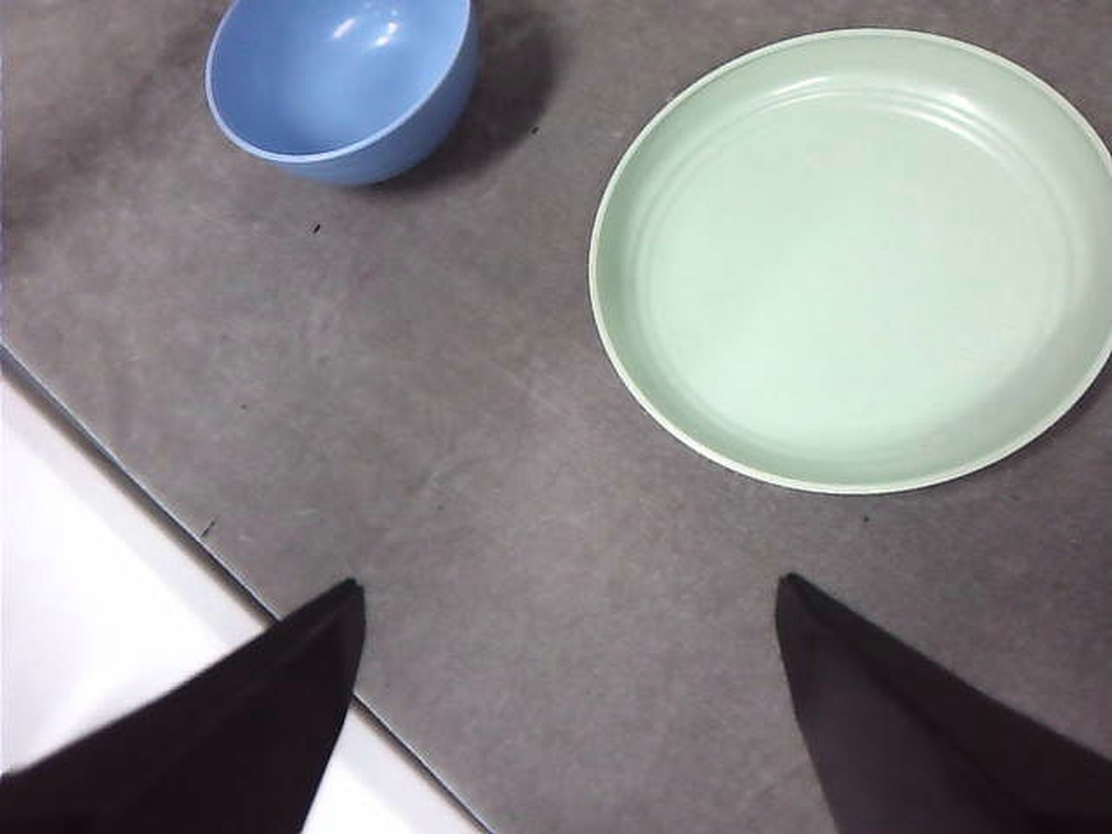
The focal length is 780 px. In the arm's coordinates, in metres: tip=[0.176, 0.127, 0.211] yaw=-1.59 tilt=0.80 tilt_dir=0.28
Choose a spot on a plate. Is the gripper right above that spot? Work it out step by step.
Plate: at (855, 258)
Spot straight below the gripper: (711, 679)
Error right in the picture ≈ 0.070 m
Error up in the picture ≈ 0.166 m
Picture right, in the arm's axes = (cos(yaw), sin(yaw)) = (cos(-1.59), sin(-1.59)) = (-0.019, -1.000)
Picture up, in the arm's axes = (-sin(yaw), cos(yaw)) = (1.000, -0.019)
Move = error right × picture right + error up × picture up = 0.070 × (-0.019, -1.000) + 0.166 × (1.000, -0.019) = (0.165, -0.073) m
New position = tip + move = (0.176, 0.127) + (0.165, -0.073) = (0.341, 0.054) m
Length of the move = √(0.165² + (-0.073)²) = 0.180 m
Lined up (within 0.02 m)? 0.180 ≥ 0.02, so no
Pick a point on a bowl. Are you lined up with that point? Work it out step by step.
Bowl: at (344, 82)
Spot straight below the gripper: (711, 679)
Error right in the picture ≈ -0.176 m
Error up in the picture ≈ 0.305 m
Picture right, in the arm's axes = (cos(yaw), sin(yaw)) = (cos(-1.59), sin(-1.59)) = (-0.019, -1.000)
Picture up, in the arm's axes = (-sin(yaw), cos(yaw)) = (1.000, -0.019)
Move = error right × picture right + error up × picture up = -0.176 × (-0.019, -1.000) + 0.305 × (1.000, -0.019) = (0.308, 0.170) m
New position = tip + move = (0.176, 0.127) + (0.308, 0.170) = (0.484, 0.297) m
Length of the move = √(0.308² + 0.170²) = 0.352 m
Lined up (within 0.02 m)? 0.352 ≥ 0.02, so no
